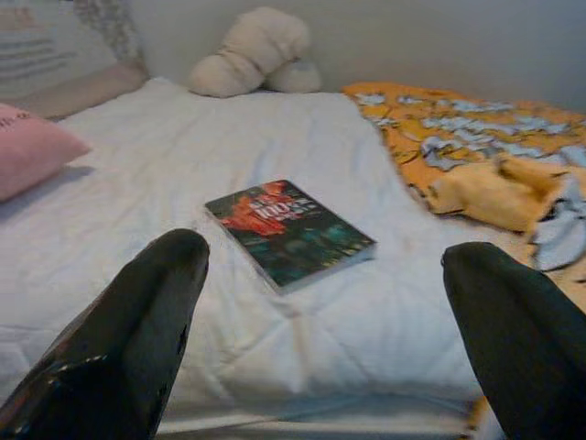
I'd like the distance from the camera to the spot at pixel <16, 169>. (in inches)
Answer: 19.1 in.
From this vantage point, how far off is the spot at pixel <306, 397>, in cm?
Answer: 35.3 cm.
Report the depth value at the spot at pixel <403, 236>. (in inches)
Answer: 19.7 in.
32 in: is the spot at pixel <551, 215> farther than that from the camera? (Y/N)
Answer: N.
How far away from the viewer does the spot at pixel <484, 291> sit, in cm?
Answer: 8.2 cm.
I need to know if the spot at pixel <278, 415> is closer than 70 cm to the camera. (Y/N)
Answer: Y.
